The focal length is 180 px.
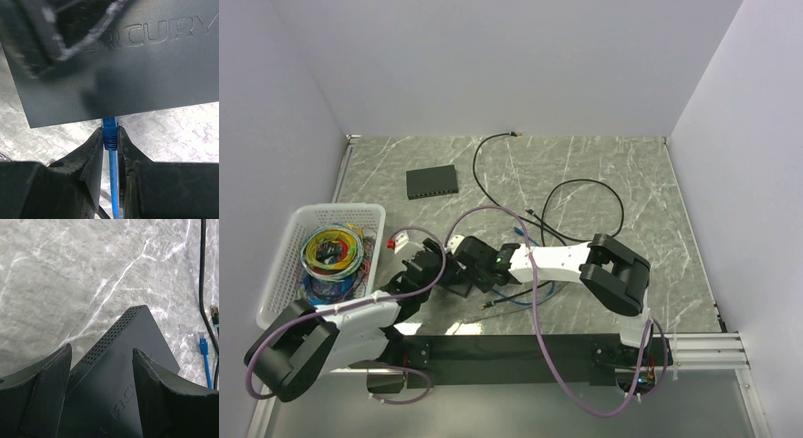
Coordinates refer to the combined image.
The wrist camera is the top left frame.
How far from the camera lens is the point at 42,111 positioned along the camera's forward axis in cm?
12.6

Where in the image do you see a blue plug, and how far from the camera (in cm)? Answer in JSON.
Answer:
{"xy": [109, 136], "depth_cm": 14.0}

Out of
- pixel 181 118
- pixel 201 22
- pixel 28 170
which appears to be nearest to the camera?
pixel 28 170

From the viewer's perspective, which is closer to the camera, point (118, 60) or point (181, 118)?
point (118, 60)

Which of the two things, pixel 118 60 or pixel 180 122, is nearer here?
pixel 118 60

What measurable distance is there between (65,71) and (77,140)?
6.9cm

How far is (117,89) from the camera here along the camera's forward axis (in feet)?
0.381

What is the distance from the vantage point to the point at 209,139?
0.515 feet

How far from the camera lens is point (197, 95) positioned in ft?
0.386

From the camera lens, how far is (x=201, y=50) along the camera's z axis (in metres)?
0.105

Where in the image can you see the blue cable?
(114, 182)

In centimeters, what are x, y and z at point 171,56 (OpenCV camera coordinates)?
(3.8, -3.2, 10.8)

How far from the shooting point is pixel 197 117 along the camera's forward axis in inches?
5.90

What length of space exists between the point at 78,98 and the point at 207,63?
0.085 metres

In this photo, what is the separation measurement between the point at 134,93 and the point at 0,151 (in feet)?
0.440

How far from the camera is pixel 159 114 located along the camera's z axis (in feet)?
0.491

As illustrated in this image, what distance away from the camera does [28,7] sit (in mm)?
37

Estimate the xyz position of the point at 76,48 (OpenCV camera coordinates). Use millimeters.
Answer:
(-9, -17, 51)

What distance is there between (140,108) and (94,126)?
50mm
